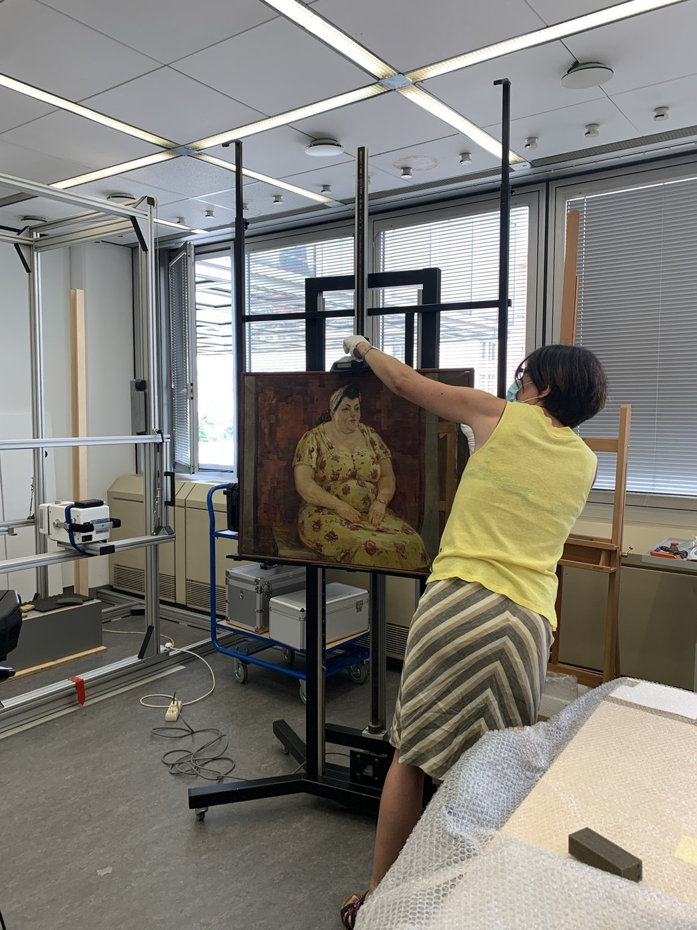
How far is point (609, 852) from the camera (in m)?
0.818
